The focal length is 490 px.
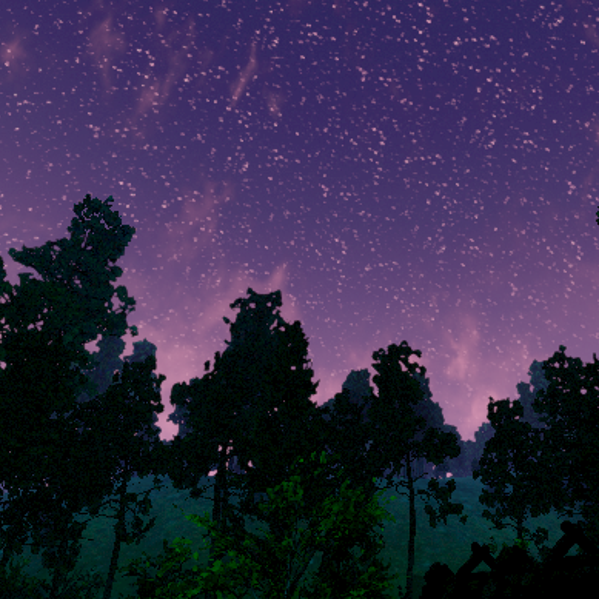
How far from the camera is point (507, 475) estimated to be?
47854 mm

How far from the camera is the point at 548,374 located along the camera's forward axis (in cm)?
5466

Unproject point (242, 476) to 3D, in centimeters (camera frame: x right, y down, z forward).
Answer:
(-546, 1808, 5204)

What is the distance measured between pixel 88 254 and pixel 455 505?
61675 millimetres

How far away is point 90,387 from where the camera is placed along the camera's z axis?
2916 inches

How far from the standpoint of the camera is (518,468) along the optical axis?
47.8 metres

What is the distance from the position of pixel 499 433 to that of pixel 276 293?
37.8 meters

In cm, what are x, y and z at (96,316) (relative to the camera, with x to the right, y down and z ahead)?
(-2906, 241, 7662)

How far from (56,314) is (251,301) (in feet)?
82.6

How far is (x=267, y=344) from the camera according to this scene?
229ft

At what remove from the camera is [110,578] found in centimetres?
5100

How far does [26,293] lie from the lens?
6422 cm

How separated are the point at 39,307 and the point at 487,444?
58254 mm

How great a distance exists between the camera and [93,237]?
78.6m

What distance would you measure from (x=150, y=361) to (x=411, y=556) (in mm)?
36753

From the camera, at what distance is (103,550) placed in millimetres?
81542

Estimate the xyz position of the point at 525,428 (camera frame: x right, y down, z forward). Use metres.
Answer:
(23.87, 13.60, 49.40)
